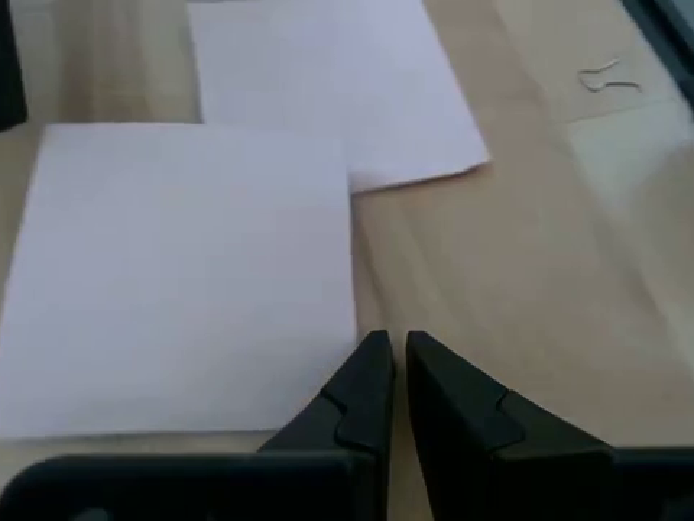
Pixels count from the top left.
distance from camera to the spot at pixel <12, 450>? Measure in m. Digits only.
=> 0.092
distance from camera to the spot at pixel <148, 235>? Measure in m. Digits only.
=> 0.107
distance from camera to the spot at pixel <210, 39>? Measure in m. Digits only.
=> 0.135
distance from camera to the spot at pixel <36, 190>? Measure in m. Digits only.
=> 0.110
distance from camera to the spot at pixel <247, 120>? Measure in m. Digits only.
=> 0.126
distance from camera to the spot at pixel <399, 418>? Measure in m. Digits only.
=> 0.100
